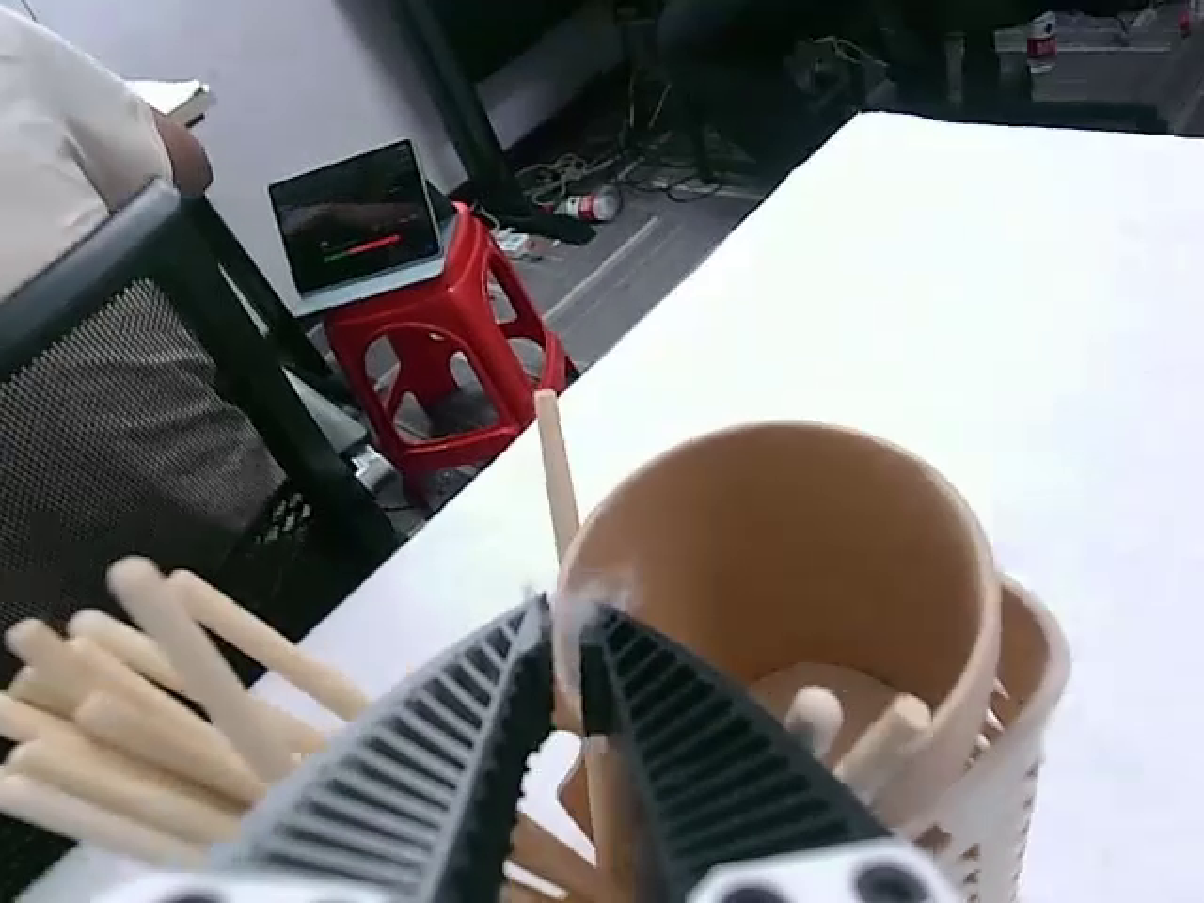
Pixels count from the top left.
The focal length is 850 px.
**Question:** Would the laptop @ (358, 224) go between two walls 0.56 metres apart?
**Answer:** Yes.

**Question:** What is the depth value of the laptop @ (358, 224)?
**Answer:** 1.30 metres.

